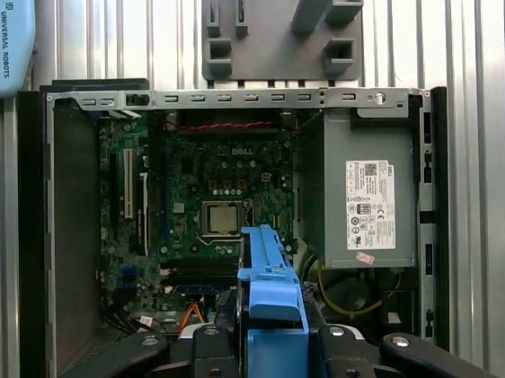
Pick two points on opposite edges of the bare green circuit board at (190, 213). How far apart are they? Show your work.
Actual size ~ 24.3 cm
Edges: (101, 215), (293, 212)
Apparent size = sqrt((293 - 101)**2 + (215 - 212)**2) = 192 px
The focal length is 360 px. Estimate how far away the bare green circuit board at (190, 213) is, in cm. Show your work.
Distance = focal length * actual size / apparent size = 360 * 24.3 / 192 = 45.6 cm
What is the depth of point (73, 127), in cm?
35.7
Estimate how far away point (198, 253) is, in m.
0.447
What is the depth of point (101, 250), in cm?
44.5
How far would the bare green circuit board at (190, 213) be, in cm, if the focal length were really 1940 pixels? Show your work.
Distance = focal length * actual size / apparent size = 1940 * 24.3 / 192 = 245.5 cm
